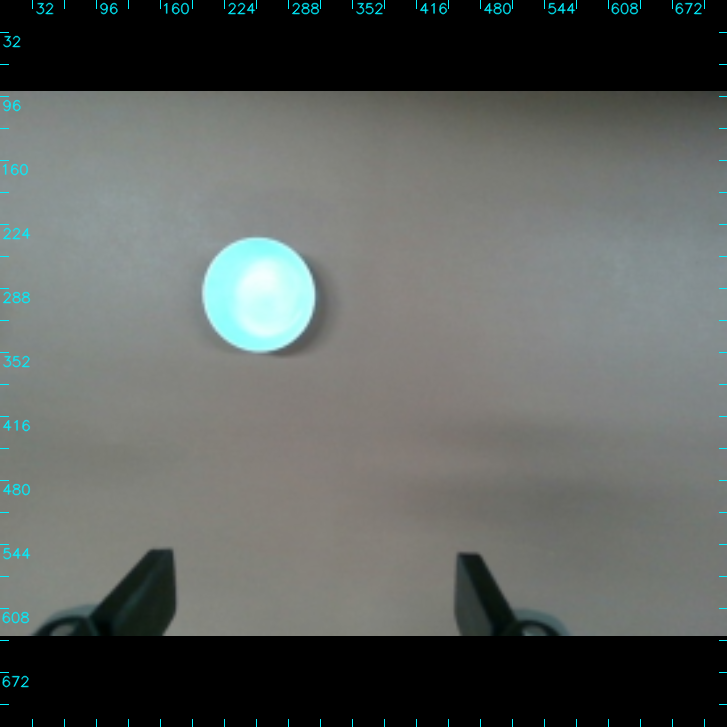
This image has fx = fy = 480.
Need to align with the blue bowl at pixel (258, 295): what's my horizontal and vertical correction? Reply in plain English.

8.9 centimeters to the left and 12.1 centimeters up, then it's aligned.

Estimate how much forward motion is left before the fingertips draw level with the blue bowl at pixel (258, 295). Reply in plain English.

Estimated 39.5 centimeters.

